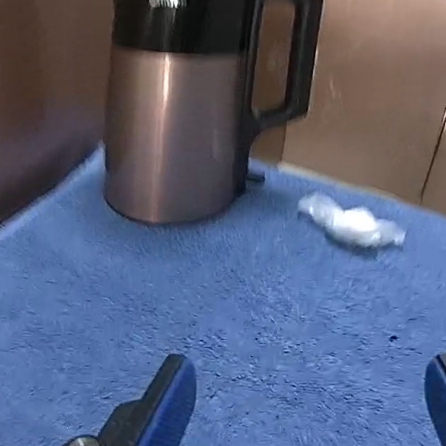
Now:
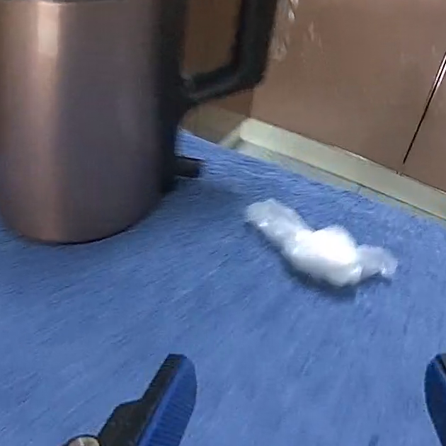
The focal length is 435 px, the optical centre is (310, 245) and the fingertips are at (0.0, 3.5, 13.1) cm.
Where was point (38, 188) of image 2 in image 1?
[150, 183]
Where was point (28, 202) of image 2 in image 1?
[141, 194]
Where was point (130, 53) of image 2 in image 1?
[221, 93]
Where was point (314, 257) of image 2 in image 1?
[346, 229]
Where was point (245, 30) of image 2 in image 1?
[294, 80]
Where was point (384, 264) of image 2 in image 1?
[396, 234]
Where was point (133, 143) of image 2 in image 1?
[218, 156]
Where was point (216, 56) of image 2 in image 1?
[274, 97]
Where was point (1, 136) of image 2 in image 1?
[124, 147]
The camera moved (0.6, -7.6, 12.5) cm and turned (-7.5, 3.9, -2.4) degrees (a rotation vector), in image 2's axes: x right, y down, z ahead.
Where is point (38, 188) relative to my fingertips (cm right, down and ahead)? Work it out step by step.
Same point in image 1: (150, 183)
Lens distortion: too large to triangulate
Depth: about 23.5 cm
Right of the camera: about -17.2 cm
Down from the camera: about -3.6 cm
Offset = (right, down, depth) - fingertips = (-17.2, -3.6, 23.5) - (0.0, 3.5, 13.1) = (-17.2, -7.1, 10.4) cm
Between the fingers? no
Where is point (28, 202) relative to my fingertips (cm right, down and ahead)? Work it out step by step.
Same point in image 1: (141, 194)
Lens distortion: too large to triangulate
Depth: about 24.0 cm
Right of the camera: about -18.4 cm
Down from the camera: about -2.8 cm
Offset = (right, down, depth) - fingertips = (-18.4, -2.8, 24.0) - (0.0, 3.5, 13.1) = (-18.4, -6.3, 10.9) cm
Between the fingers? no
